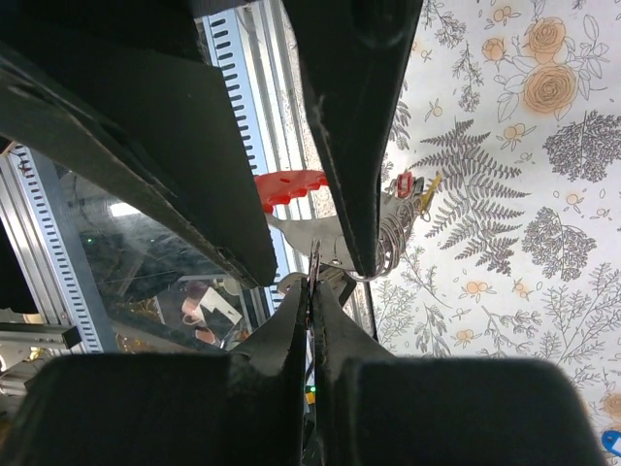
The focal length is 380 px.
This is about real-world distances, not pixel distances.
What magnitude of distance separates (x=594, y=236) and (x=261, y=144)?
13.31 inches

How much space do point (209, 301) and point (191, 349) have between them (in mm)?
100

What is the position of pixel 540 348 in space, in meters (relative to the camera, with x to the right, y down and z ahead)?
(0.234, 0.114, 0.387)

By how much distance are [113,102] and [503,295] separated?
40.0 cm

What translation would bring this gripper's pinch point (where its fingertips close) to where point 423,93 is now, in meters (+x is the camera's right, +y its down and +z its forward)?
(0.102, -0.152, 0.202)

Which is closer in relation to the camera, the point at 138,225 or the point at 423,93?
the point at 423,93

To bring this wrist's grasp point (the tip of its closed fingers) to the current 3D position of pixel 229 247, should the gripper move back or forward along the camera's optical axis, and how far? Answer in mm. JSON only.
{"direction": "back", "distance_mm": 50}

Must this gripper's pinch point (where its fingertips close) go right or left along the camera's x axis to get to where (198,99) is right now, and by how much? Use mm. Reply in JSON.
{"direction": "left", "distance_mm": 28}

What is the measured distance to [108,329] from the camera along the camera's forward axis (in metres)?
0.618

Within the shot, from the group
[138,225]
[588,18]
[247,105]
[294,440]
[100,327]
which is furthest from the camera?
[100,327]

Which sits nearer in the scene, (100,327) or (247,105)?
(247,105)

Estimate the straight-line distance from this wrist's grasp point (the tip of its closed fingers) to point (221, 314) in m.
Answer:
0.401

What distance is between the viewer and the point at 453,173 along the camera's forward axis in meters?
0.364

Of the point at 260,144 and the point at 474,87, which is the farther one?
the point at 260,144

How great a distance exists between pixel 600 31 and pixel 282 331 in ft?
1.182

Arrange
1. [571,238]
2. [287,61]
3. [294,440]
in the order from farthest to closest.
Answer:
[287,61]
[571,238]
[294,440]

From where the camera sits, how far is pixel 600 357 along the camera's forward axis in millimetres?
371

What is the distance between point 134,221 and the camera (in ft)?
1.716

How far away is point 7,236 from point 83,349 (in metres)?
0.228

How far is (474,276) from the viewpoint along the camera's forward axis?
1.271ft

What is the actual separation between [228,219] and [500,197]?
32.6 cm

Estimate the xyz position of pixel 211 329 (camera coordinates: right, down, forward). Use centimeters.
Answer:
(-14.6, 13.0, 53.7)

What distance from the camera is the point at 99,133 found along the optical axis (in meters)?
0.064

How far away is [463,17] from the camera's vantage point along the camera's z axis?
0.323m

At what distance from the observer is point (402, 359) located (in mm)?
34

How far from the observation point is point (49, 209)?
0.571 metres

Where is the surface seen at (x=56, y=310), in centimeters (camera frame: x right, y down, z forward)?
(-44.1, 12.5, 64.4)
